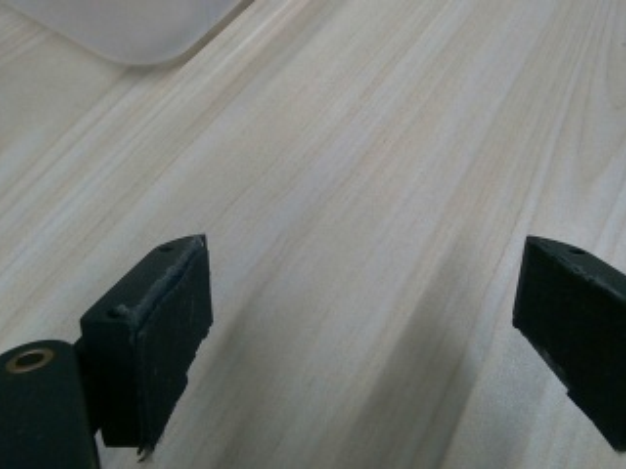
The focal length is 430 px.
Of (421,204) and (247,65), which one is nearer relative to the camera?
(421,204)

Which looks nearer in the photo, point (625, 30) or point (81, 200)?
point (81, 200)

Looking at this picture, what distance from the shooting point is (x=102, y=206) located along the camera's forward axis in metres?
0.13

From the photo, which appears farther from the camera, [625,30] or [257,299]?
[625,30]

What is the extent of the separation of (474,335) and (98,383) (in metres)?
0.10

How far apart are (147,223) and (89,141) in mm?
39

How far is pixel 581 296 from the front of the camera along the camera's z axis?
0.246 feet

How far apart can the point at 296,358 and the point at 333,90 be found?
0.319 feet

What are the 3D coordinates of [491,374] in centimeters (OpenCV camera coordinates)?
(4.9, 3.9, 11.5)

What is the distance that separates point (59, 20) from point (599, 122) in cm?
21.0

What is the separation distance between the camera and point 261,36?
168 millimetres

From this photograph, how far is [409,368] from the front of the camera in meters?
0.12

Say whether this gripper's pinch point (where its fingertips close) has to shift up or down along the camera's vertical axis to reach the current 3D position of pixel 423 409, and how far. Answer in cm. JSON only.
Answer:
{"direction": "down", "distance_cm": 3.9}

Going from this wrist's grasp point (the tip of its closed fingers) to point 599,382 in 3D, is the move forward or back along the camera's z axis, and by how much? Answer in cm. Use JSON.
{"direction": "back", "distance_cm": 4.1}

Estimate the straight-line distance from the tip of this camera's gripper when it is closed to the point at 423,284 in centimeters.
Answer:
2.4

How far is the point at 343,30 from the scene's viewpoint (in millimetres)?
171

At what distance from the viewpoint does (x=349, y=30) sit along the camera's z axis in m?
0.17

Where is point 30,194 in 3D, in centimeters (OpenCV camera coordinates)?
(-8.8, -1.3, 13.4)

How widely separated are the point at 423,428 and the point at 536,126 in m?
0.11

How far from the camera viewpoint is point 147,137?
14.5 cm

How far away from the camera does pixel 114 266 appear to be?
0.12m

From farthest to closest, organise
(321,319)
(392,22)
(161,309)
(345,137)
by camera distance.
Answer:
(392,22) > (345,137) > (321,319) > (161,309)

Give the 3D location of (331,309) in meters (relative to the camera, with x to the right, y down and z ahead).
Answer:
(0.005, 0.022, 0.122)

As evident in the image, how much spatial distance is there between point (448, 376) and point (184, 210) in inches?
3.62

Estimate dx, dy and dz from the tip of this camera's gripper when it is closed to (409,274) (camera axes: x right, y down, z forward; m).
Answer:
(0.016, 0.004, 0.014)

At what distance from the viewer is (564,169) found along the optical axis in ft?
0.48

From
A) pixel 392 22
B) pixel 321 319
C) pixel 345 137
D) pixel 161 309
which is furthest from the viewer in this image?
pixel 392 22
